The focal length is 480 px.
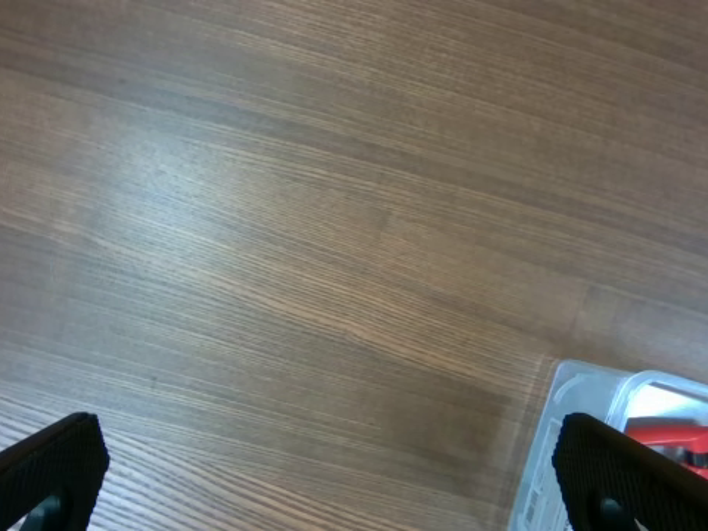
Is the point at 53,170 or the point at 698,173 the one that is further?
the point at 698,173

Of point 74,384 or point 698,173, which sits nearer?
point 74,384

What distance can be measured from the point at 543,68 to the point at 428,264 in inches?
6.83

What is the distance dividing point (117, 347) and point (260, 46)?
24.6cm

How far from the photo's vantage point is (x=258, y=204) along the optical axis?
352 mm

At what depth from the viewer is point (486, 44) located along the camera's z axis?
0.365 m

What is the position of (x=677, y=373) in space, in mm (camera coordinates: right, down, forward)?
(249, 84, 375)

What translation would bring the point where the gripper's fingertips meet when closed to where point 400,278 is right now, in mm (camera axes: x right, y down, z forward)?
(39, -25, 264)

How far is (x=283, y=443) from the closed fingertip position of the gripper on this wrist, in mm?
280

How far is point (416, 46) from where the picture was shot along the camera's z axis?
0.361 meters

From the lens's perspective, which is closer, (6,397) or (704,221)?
(6,397)

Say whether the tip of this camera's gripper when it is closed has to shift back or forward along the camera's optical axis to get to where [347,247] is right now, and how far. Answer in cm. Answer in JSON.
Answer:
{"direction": "forward", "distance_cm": 26.2}

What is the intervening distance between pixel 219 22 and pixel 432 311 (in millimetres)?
267

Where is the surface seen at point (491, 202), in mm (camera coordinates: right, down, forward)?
(103, -47, 365)

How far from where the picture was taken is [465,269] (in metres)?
0.363

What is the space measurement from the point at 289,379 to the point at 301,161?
16.2cm

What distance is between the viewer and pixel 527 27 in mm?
367

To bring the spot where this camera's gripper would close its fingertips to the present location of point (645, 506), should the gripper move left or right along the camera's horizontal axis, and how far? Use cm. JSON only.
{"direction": "right", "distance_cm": 4.7}

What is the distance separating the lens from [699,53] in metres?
0.377

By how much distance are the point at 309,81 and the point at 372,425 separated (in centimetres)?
26.0

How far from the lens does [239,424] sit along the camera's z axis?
35.0cm

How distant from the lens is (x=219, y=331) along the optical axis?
0.349 metres

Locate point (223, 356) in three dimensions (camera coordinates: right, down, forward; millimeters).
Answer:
(-96, 67, 350)

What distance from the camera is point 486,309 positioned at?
0.364 metres

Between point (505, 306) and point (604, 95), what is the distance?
7.03 inches
